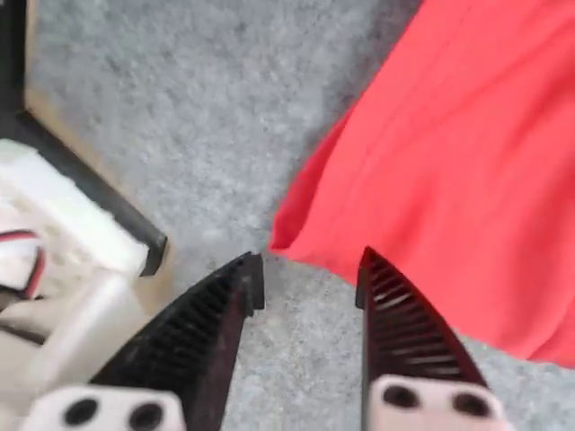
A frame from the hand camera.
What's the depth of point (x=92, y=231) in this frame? 0.124 metres
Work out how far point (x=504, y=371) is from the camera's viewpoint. 0.160 metres
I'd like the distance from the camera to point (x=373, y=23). 0.103 metres
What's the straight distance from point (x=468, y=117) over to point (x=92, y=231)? 0.114 metres
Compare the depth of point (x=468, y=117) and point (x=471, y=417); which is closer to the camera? point (x=471, y=417)
